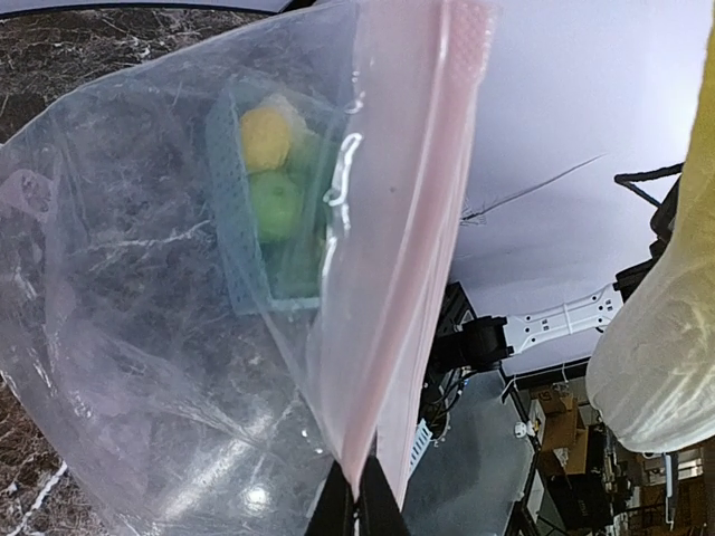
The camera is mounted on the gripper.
- Checking: how far is point (289, 35) from my camera right now? Round it. Use a full sentence.
- The z-distance from the camera to point (289, 35) is 0.42 m.
- how far between point (104, 520) and point (289, 38)
Round it. Use a full sentence.
- Point (104, 520) and point (289, 38) sit about 0.56 m from each other.
- Please report the distance between the lens and point (289, 38). Round it. Use a full sentence.
- Along the camera's viewing axis, point (289, 38) is 0.42 m out.
- What's the camera's distance to point (158, 329)? Round it. Use a full sentence.
- The z-distance from the camera to point (158, 329) is 0.33 m.
- How far off is point (197, 91) from whoever took this picture? Round it. Use a full sentence.
- Measured from the camera, point (197, 91) is 0.40 m away.
- In terms of distance to the camera, which is greater: point (123, 172) or point (104, 520)? Use a full sentence.
- Checking point (123, 172) against point (104, 520), the farther from the camera turns out to be point (123, 172).
- depth from camera for point (649, 149)
Round it. Use a full sentence.
- The distance between the camera and point (649, 149) comes out to 0.51 m.
